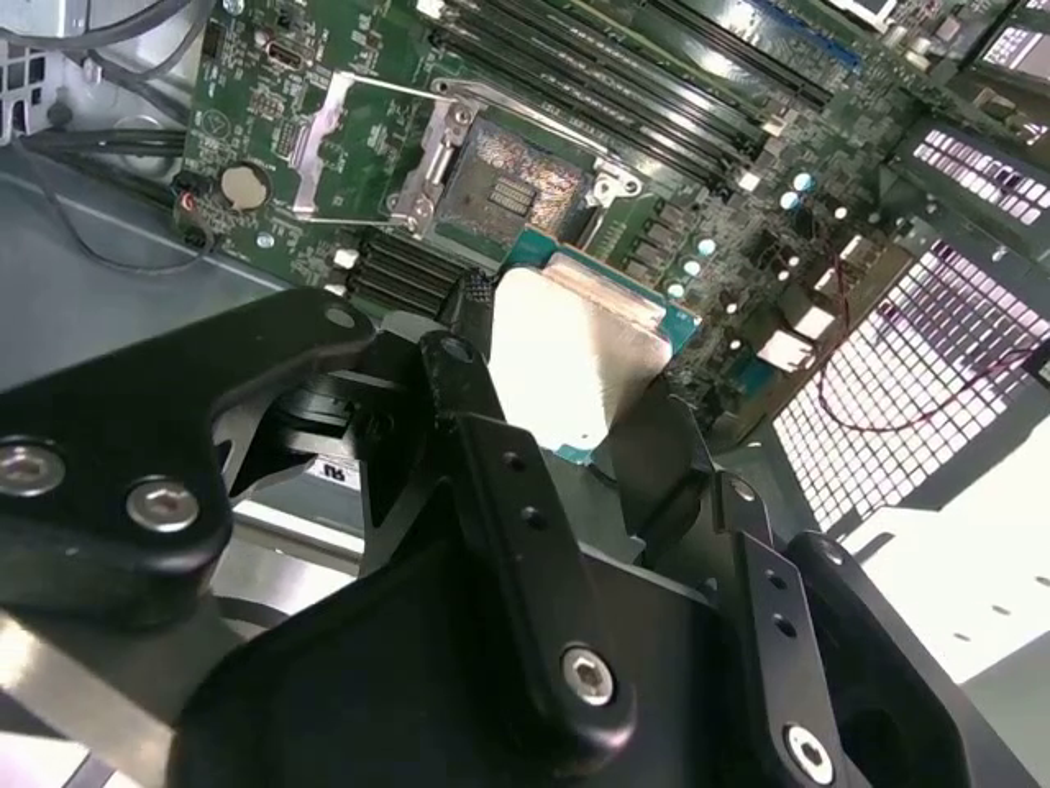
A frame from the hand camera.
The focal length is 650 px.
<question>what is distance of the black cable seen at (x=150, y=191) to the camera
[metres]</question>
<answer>0.317m.</answer>
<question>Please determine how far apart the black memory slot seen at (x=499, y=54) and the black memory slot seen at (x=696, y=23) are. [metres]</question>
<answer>0.079m.</answer>
